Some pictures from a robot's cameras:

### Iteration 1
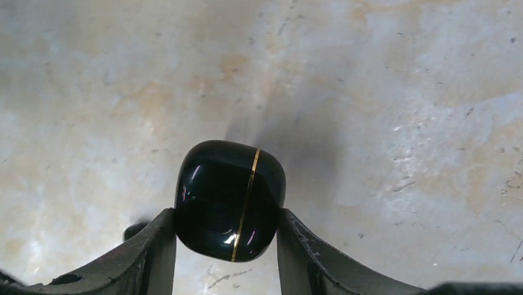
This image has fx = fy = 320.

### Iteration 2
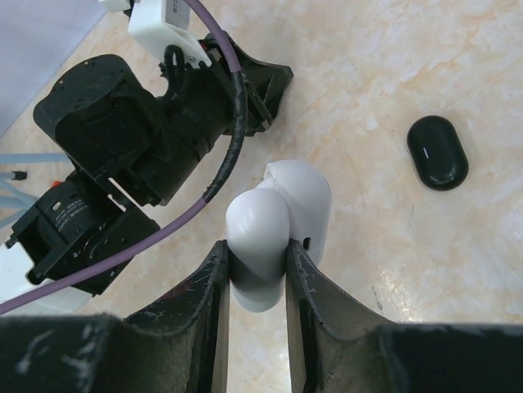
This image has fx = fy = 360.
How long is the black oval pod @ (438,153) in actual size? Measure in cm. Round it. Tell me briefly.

7 cm.


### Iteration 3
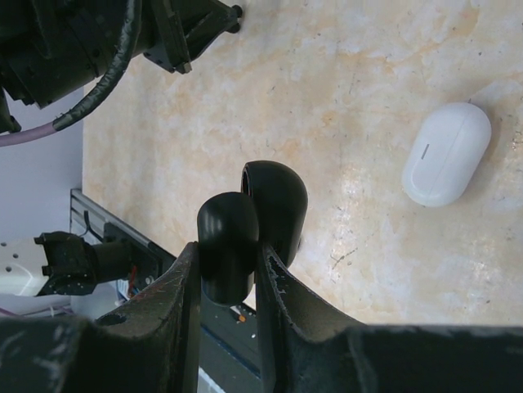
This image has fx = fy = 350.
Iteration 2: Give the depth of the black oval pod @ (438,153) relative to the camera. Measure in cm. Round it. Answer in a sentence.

The depth is 30 cm.

